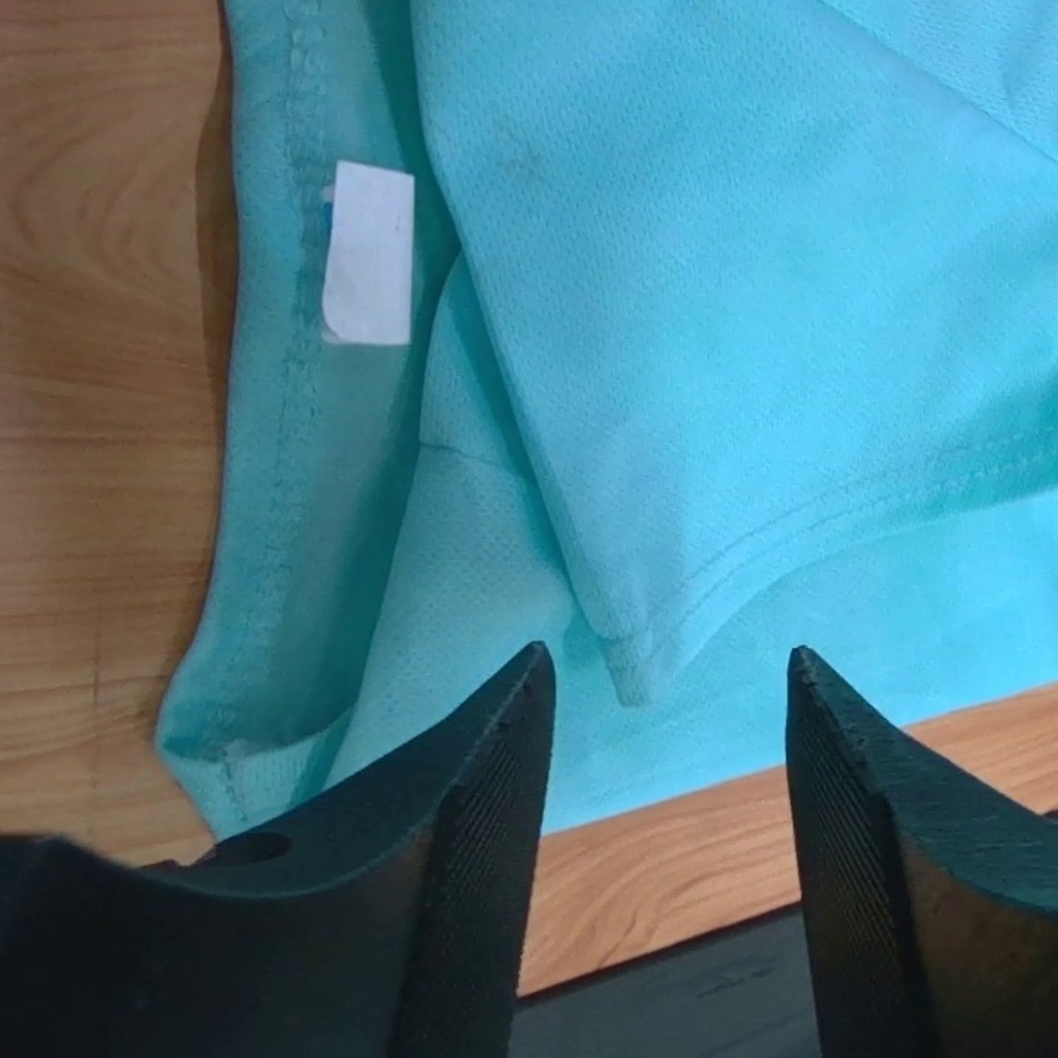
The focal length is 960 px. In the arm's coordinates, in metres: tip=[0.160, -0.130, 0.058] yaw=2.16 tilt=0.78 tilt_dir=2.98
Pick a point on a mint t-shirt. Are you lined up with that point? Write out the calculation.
Mint t-shirt: at (869, 265)
Spot straight below the gripper: (572, 594)
Error right in the image ~ 0.070 m
Error up in the image ~ 0.056 m
Image right, in the arm's axes = (cos(yaw), sin(yaw)) = (cos(2.16), sin(2.16)) = (-0.556, 0.831)
Image up, in the arm's axes = (-sin(yaw), cos(yaw)) = (-0.831, -0.556)
Move = error right * image right + error up * image up = 0.070 * (-0.556, 0.831) + 0.056 * (-0.831, -0.556) = (-0.085, 0.027) m
New position = tip + move = (0.160, -0.130) + (-0.085, 0.027) = (0.075, -0.103) m
Length of the move = sqrt((-0.085)**2 + 0.027**2) = 0.089 m
Lined up (within 0.02 m)? 0.089 >= 0.02, so no
